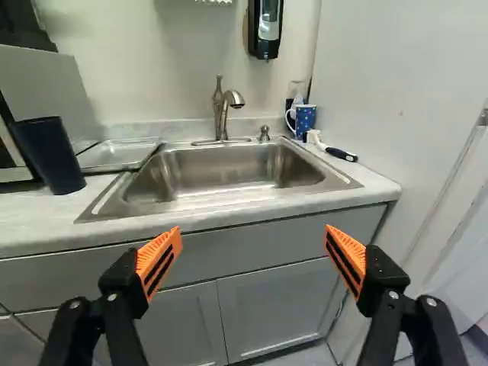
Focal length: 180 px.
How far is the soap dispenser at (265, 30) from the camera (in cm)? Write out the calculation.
Real size ~ 11.8 cm
Opposite edges: (248, 30), (281, 30)
Size in the image = 281 - 248 = 33 px
Distance from the camera = focal length * real size / size in the image = 180 * 11.8 / 33 = 64.4 cm
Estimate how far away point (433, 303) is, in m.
0.097
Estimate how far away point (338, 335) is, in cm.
69.4
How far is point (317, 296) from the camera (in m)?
0.573
